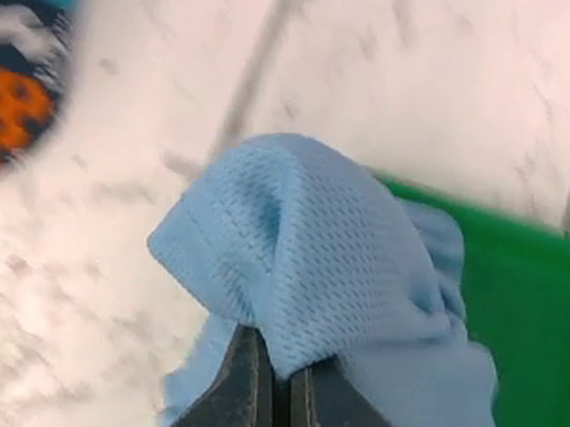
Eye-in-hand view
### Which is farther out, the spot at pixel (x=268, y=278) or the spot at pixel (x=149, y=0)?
the spot at pixel (x=149, y=0)

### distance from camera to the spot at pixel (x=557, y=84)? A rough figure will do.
56 cm, roughly.

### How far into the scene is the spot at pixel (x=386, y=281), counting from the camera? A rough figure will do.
It's roughly 13 cm from the lens.

